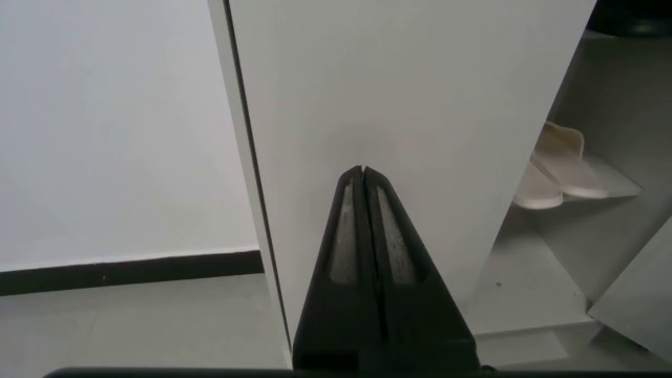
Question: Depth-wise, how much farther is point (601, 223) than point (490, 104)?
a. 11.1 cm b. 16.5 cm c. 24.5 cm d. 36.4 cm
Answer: c

